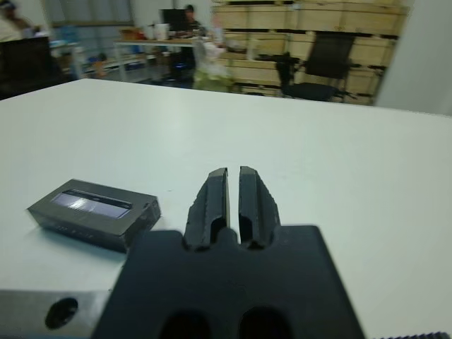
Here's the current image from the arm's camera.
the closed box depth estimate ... 191mm.
